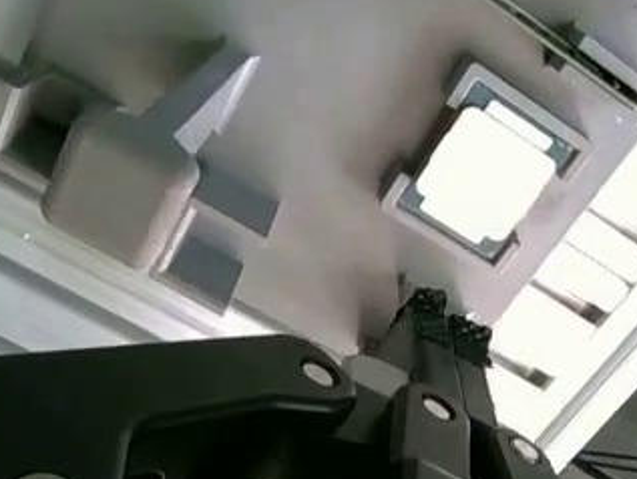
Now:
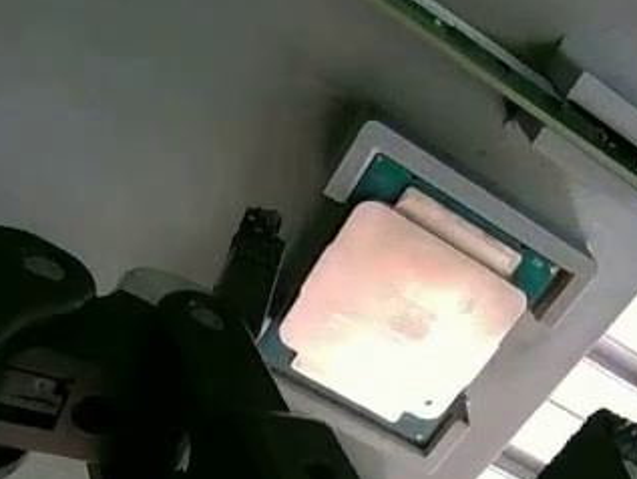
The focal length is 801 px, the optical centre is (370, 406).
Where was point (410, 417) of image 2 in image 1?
[487, 240]
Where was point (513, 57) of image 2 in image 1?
[549, 29]
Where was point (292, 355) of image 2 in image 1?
[421, 199]
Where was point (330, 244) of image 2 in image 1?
[447, 133]
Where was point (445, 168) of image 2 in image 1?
[511, 89]
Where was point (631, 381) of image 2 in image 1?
[616, 230]
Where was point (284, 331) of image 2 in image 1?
[418, 185]
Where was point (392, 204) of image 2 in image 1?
[483, 109]
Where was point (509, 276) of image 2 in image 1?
[545, 152]
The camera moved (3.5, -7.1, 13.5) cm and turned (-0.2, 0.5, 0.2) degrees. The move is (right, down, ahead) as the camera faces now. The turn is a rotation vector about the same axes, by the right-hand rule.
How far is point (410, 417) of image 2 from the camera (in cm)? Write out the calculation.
Match in image 1: (487, 240)
Lens distortion: small
Corrected for the turn = (487, 240) rotated by (0.2, -0.5, -0.2) degrees = (479, 237)
Shift in y = 237 - 417 = -180 px
Pixels from centre = 237 - 406 = -169 px
Depth = (focal length · move down - pixels from centre · move ahead) / shift = (801 · (-7.1) - (-169) · 13.5) / (-180) = (-5687.1 - (-2281.5)) / (-180) = -3405.6 / (-180) = 18.9 cm
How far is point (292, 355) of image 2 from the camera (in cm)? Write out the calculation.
Match in image 1: (421, 199)
Lens distortion: small
Corrected for the turn = (421, 199) rotated by (0.2, -0.5, -0.2) degrees = (413, 196)
Shift in y = 196 - 355 = -159 px
Pixels from centre = 196 - 406 = -210 px
Depth = (focal length · move down - pixels from centre · move ahead) / shift = (801 · (-7.1) - (-210) · 13.5) / (-159) = (-5687.1 - (-2835)) / (-159) = -2852.1 / (-159) = 17.9 cm
